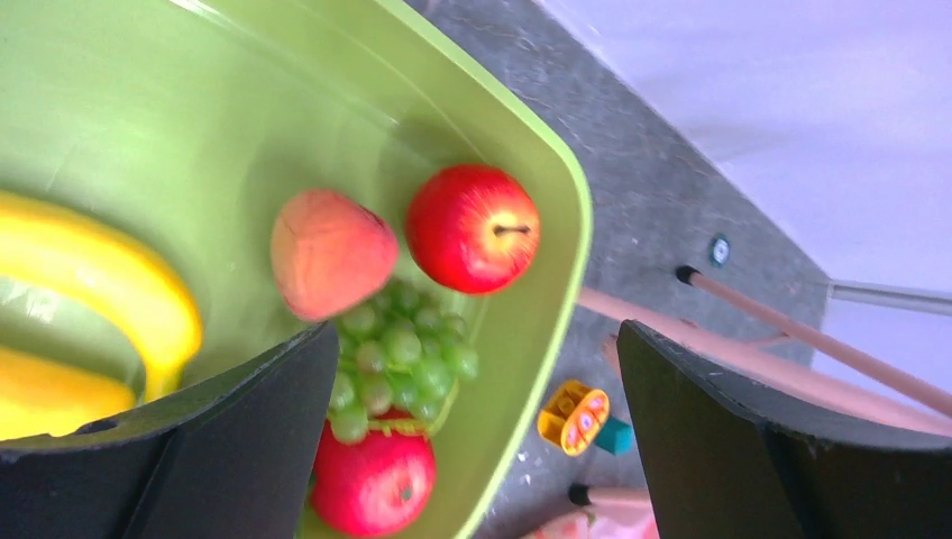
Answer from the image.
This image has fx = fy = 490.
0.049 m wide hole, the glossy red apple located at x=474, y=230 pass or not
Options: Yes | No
No
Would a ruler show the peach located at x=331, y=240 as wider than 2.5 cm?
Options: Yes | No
Yes
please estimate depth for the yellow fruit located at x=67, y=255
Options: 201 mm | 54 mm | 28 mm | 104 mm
201 mm
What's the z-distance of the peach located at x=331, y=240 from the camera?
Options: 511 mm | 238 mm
238 mm
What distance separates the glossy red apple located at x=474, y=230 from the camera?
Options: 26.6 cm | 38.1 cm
26.6 cm
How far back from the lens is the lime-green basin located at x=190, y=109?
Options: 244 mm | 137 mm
244 mm
